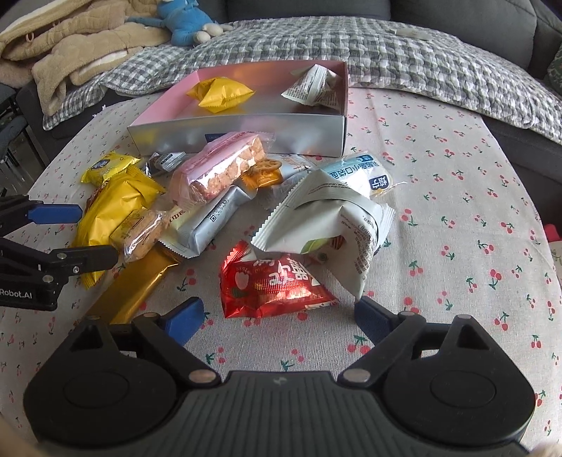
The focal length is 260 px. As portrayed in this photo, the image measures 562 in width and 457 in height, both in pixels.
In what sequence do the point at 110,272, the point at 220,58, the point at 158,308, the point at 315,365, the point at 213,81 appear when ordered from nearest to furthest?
the point at 315,365, the point at 158,308, the point at 110,272, the point at 213,81, the point at 220,58

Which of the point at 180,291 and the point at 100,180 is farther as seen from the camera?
the point at 100,180

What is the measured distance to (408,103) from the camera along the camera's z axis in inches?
12.08

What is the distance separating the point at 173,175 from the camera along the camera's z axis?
0.19 m

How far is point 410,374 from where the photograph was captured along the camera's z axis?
2.05 inches

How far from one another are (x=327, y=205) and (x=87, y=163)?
0.38m

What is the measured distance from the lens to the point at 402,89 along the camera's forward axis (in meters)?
0.31

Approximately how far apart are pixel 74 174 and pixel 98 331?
37.3cm

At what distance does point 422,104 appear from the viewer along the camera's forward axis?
1.008ft

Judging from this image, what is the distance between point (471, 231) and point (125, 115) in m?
0.56

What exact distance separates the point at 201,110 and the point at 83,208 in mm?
212

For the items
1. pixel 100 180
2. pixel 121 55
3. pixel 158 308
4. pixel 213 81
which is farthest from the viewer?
pixel 121 55

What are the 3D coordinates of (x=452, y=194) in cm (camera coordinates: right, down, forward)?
(16.1, -4.1, 20.1)

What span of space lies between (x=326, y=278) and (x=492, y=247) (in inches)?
5.84

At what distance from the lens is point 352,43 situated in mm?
326

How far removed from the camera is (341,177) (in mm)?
189

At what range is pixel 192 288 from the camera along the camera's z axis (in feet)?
0.56

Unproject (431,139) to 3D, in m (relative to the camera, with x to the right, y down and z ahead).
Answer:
(0.178, -0.116, 0.252)

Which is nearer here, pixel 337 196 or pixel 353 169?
pixel 337 196

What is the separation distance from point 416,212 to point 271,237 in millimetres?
127

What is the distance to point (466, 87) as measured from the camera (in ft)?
0.92

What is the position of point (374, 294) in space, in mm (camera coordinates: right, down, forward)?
(61, 35, 157)

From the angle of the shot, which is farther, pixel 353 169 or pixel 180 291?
pixel 353 169
